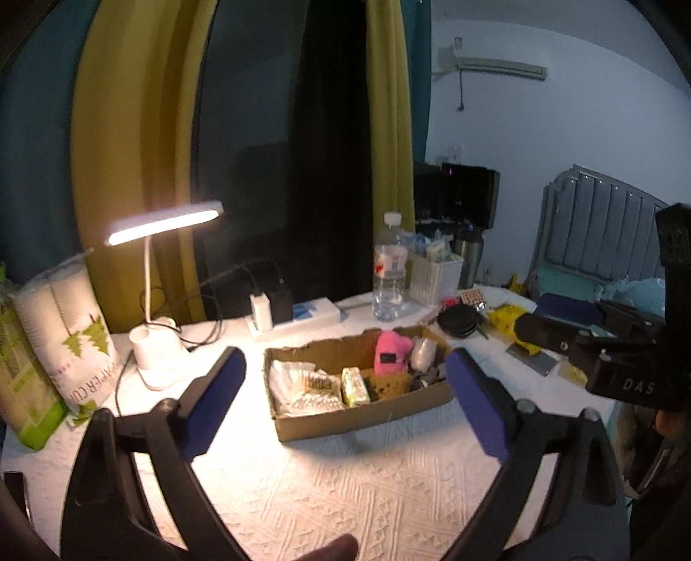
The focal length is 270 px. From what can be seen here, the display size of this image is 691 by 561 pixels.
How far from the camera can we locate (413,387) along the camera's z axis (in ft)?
1.14

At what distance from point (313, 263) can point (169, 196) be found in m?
0.77

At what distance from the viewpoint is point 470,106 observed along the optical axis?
67.21 inches

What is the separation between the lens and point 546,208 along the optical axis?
63.40 inches

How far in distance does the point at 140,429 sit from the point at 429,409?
370 mm

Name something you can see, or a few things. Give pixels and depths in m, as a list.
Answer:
- lit desk lamp [160, 345]: 0.353 m
- shallow cardboard box [367, 417]: 0.292 m
- pink plush [390, 352]: 0.381 m
- green-white tissue pack [355, 385]: 0.324 m
- brown plush [391, 382]: 0.335 m

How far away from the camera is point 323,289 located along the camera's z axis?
1.28 m

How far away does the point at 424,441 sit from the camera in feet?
0.94

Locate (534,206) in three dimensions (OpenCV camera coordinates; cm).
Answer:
(157.1, -60.2, 169.0)

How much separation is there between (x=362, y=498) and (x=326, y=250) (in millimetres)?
1070

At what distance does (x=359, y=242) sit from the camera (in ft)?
4.05

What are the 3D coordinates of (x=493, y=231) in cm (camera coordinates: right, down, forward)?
(127.5, -40.8, 196.4)

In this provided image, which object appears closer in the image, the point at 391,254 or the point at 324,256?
the point at 391,254

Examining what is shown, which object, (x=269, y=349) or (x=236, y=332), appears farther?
(x=236, y=332)

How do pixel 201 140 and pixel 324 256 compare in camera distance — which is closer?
pixel 201 140

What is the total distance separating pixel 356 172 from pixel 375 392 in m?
1.03

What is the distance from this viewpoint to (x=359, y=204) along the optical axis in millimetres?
1177

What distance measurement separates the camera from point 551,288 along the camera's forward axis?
1369 millimetres
